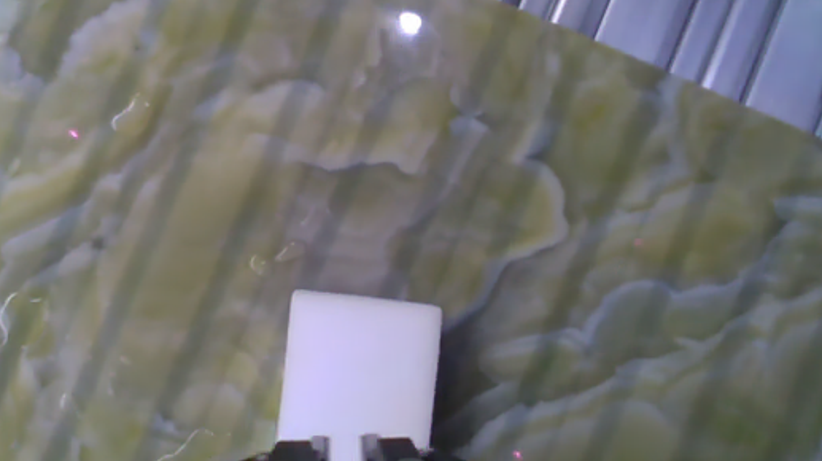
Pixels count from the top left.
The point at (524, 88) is 0.0 centimeters above the tabletop.
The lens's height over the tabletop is 35.2 centimeters.
